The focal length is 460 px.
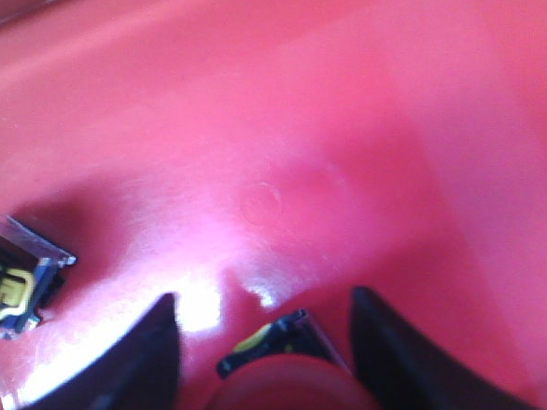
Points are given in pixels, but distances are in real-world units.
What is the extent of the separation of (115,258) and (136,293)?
1.5 cm

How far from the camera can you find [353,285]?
0.160 metres

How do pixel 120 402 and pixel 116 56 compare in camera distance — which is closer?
pixel 120 402

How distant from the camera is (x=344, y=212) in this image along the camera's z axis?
163 mm

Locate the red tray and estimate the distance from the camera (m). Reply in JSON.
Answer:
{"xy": [322, 128], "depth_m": 0.167}

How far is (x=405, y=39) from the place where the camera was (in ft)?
0.554

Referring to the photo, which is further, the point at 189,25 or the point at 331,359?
the point at 189,25

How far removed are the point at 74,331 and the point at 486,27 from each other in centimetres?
18.3

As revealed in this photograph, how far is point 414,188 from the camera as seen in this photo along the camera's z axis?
0.533 ft

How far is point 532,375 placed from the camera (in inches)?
6.02

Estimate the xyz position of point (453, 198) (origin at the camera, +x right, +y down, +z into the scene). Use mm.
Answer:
(62, -2, 161)

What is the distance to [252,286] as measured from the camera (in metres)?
0.162

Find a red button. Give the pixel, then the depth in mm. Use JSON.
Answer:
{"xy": [294, 398], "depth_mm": 73}

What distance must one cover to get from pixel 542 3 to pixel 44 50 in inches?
7.32

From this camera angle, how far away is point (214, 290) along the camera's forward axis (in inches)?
6.39

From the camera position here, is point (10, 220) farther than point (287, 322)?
Yes

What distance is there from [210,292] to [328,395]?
0.313ft

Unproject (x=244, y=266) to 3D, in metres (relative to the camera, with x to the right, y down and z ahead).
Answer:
(-0.010, 0.022, 0.163)

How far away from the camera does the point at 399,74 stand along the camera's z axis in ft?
0.550
